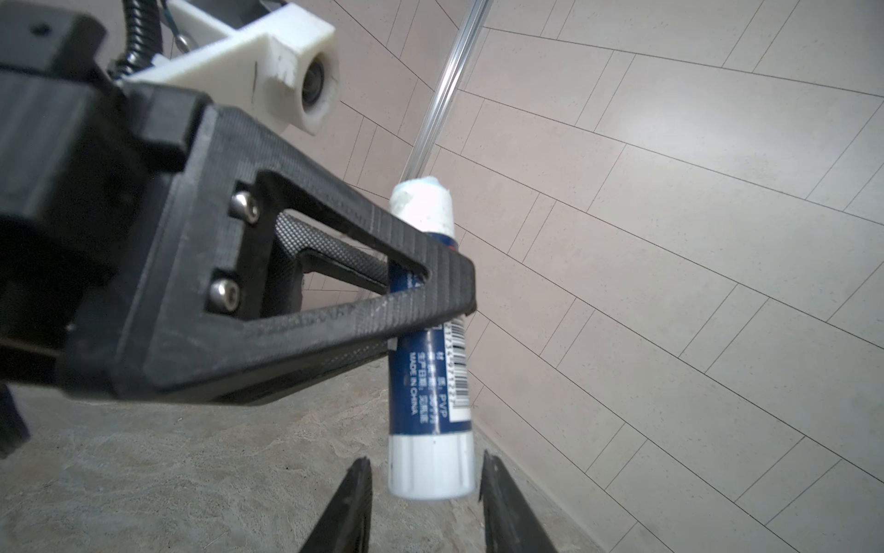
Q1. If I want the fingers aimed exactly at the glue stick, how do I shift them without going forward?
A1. Right: 2mm and up: 20mm.

